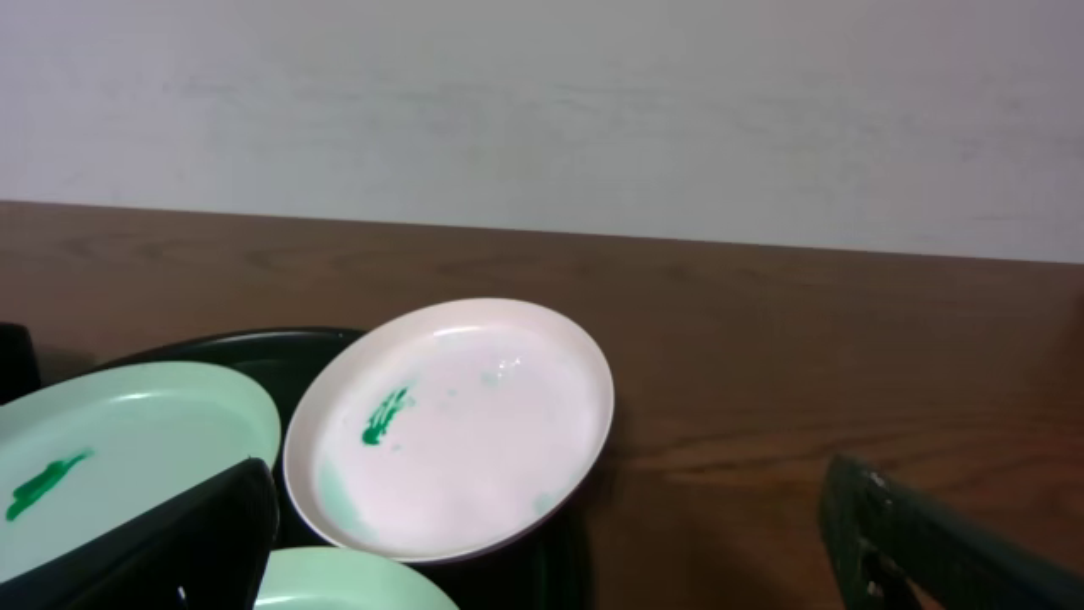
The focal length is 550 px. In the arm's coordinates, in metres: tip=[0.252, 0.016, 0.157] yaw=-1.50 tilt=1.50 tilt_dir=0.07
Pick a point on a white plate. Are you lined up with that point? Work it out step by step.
White plate: pixel (449, 427)
Spot straight below the gripper: below the image
Offset right in the image ≈ -0.051 m
Offset up in the image ≈ 0.174 m
Image right, in the arm's axes = (cos(yaw), sin(yaw)) = (cos(-1.50), sin(-1.50)) = (0.071, -0.997)
Image up, in the arm's axes = (-sin(yaw), cos(yaw)) = (0.997, 0.071)
Move = offset right · image right + offset up · image up = -0.051 · (0.071, -0.997) + 0.174 · (0.997, 0.071) = (0.170, 0.063) m
New position = tip + move = (0.252, 0.016) + (0.170, 0.063) = (0.422, 0.079) m
Length of the move = √(0.170² + 0.063²) = 0.181 m
Lined up (within 0.02 m)? 0.181 ≥ 0.02, so no
